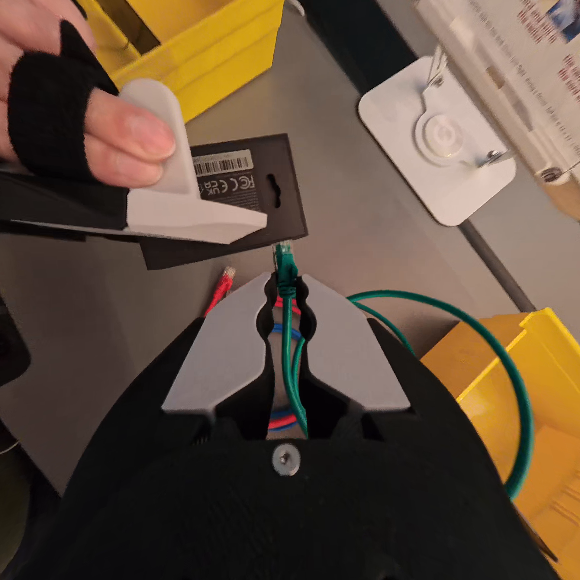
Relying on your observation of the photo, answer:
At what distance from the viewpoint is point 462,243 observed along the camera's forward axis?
349 millimetres

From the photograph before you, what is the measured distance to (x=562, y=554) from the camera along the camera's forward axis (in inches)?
9.50

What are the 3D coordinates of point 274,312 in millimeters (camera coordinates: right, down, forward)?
(-19, 28, 303)

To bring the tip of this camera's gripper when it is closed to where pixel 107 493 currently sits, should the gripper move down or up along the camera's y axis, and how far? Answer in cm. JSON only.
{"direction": "down", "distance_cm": 4.7}

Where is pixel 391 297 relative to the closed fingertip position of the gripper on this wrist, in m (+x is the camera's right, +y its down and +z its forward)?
(0.137, 0.017, 0.182)

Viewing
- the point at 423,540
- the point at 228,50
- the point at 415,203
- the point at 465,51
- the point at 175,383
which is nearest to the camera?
the point at 423,540

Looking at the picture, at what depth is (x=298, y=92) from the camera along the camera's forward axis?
0.33 metres

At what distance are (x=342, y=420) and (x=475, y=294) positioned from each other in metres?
0.38

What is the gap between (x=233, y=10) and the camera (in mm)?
223

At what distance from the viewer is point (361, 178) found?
336 millimetres

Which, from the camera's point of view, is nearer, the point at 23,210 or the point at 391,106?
the point at 23,210

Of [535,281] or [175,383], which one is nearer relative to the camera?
[175,383]

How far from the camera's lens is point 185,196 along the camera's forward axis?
0.313 feet

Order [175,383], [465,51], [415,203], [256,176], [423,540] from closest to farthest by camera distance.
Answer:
[423,540] → [175,383] → [256,176] → [465,51] → [415,203]

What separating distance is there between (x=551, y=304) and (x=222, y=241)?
0.49 meters

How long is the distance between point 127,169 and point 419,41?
50.2 centimetres

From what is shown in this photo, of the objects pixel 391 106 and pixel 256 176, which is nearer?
pixel 256 176

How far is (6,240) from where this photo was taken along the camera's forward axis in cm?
26.9

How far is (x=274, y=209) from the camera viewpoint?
125mm

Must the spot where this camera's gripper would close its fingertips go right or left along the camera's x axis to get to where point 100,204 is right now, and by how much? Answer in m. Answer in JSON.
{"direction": "left", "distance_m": 0.066}

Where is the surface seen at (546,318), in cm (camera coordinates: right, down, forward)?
(25.5, 2.9, 24.2)

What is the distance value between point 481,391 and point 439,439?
37.0cm

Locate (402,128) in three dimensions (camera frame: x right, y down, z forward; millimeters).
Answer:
(161, -230, 347)

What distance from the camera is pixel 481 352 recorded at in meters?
0.25

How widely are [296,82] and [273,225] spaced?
0.33 metres

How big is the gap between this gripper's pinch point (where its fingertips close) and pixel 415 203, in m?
0.29

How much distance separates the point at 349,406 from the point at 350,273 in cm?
27.1
